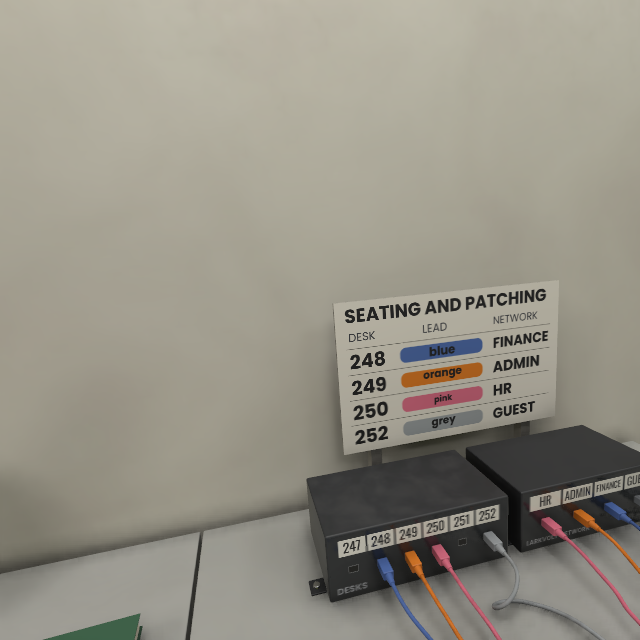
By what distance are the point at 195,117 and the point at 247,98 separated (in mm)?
85

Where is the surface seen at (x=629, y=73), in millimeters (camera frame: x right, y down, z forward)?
(589, -469, 721)

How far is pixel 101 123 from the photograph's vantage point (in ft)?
1.809

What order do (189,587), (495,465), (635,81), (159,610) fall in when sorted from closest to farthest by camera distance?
(159,610)
(189,587)
(495,465)
(635,81)

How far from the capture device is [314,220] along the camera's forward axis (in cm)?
63.7

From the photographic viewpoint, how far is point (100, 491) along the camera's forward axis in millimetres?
629

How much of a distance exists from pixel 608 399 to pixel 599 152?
20.28 inches

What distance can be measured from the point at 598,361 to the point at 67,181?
1037 mm

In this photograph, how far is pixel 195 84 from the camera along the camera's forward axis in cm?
56.9

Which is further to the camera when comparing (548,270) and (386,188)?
(548,270)

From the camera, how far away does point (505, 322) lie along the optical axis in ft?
2.204

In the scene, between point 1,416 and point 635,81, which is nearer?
point 1,416

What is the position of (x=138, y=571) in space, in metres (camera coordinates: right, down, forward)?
(-0.279, 0.387, 0.583)

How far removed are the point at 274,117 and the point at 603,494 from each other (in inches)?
30.44

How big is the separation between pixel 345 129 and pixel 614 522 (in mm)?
756

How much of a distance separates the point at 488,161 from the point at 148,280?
24.58 inches

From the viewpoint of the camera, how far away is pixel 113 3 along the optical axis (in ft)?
1.748

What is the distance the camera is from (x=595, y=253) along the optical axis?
765 millimetres

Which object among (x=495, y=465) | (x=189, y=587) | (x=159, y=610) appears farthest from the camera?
(x=495, y=465)

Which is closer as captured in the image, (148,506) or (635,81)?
(148,506)

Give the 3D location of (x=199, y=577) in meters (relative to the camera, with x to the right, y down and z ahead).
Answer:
(-0.179, 0.383, 0.563)

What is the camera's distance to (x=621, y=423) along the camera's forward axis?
0.847 meters

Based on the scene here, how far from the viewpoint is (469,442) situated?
2.523 ft
